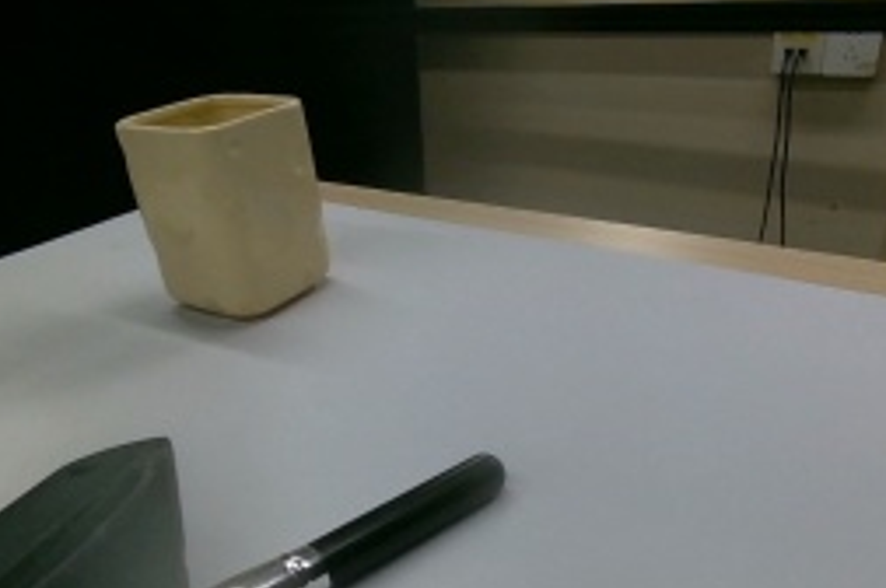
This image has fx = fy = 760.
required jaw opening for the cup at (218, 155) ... 9.5 centimetres.
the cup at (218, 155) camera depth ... 38.4 centimetres.
